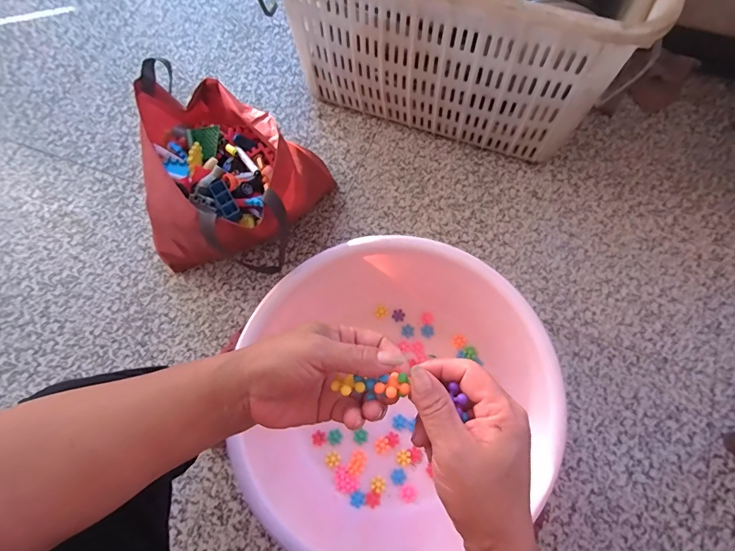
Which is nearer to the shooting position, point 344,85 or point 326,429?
point 326,429

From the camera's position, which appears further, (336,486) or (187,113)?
(187,113)

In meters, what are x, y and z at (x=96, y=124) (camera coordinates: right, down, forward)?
(-0.681, -0.379, 1.025)

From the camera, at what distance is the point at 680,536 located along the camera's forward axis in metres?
0.651

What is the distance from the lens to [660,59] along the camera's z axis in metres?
0.999

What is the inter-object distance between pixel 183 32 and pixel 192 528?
47.77 inches

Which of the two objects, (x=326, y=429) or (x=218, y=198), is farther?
(x=326, y=429)

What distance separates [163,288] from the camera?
33.51 inches

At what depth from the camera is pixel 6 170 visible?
0.991 metres

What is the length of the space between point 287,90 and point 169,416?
0.963 m

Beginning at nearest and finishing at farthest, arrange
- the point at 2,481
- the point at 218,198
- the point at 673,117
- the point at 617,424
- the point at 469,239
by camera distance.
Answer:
the point at 2,481
the point at 218,198
the point at 617,424
the point at 469,239
the point at 673,117

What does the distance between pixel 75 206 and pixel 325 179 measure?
59.9 centimetres

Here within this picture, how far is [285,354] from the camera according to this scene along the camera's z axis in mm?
269

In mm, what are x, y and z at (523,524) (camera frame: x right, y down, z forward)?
(88, 140, 224)

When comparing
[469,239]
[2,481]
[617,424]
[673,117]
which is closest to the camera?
[2,481]

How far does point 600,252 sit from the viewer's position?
0.842m

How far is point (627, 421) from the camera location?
717 millimetres

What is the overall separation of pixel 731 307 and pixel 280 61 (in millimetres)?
1190

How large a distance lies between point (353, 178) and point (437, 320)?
38.5cm

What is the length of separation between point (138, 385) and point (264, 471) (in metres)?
0.475

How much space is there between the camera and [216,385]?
0.894 feet

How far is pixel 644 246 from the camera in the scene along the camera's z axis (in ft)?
2.770

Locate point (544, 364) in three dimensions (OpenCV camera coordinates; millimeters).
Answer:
(273, 137, 613)
